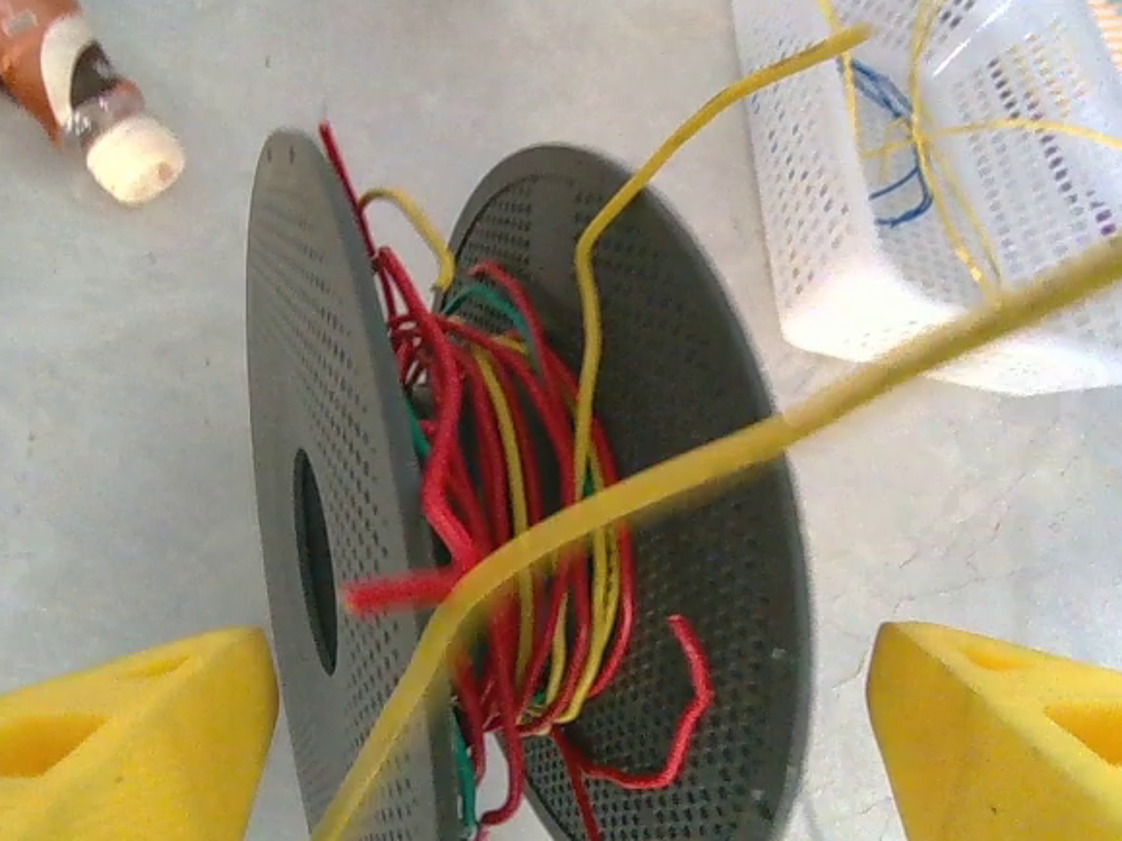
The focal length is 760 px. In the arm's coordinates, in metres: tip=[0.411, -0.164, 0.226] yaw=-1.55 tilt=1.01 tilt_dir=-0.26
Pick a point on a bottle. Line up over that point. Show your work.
Bottle: at (26, 41)
Spot straight below the gripper: (329, 747)
Error right in the image: about -0.144 m
Error up in the image: about 0.225 m
Image right, in the arm's axes = (cos(yaw), sin(yaw)) = (cos(-1.55), sin(-1.55)) = (0.021, -1.000)
Image up, in the arm's axes = (-sin(yaw), cos(yaw)) = (1.000, 0.021)
Move = error right * image right + error up * image up = -0.144 * (0.021, -1.000) + 0.225 * (1.000, 0.021) = (0.222, 0.149) m
Goal = tip + move = (0.411, -0.164) + (0.222, 0.149) = (0.633, -0.015) m
Distance to move = sqrt(0.222^2 + 0.149^2) = 0.267 m
Lined up before moving (within 0.02 m)? 0.267 >= 0.02, so no
